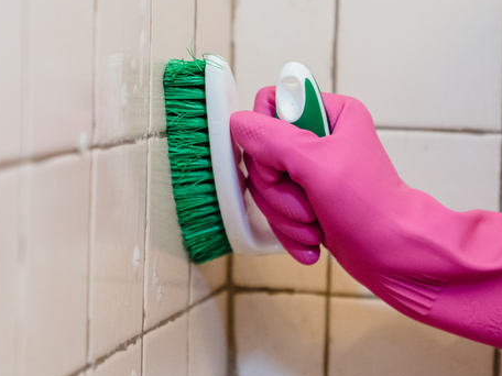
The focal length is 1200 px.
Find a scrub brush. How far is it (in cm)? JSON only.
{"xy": [220, 158], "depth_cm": 72.1}
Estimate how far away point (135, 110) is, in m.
0.669
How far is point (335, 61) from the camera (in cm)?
84.1
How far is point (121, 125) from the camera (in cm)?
65.2
